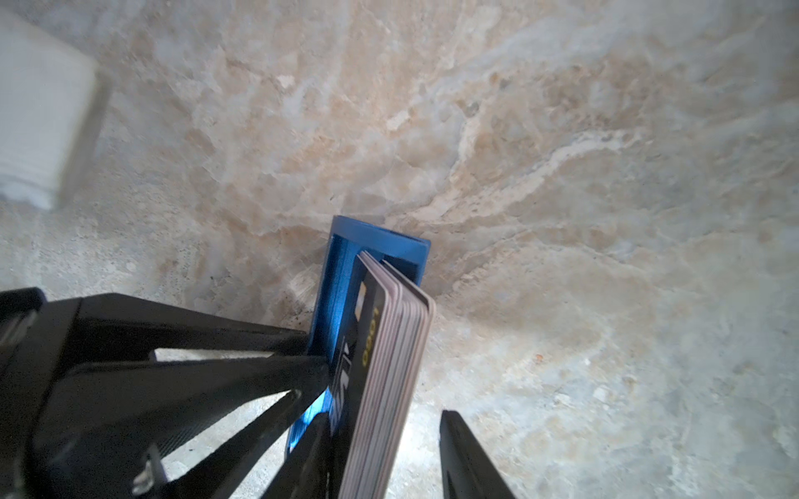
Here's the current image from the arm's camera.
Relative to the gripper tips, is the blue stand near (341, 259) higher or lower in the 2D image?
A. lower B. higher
B. higher
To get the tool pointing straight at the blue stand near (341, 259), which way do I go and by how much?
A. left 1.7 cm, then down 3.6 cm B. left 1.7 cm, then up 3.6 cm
B. left 1.7 cm, then up 3.6 cm
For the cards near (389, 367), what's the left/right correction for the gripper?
Right 0.2 cm.
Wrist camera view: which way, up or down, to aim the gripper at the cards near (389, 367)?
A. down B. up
B. up
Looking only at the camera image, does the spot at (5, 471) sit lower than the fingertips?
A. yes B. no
A. yes
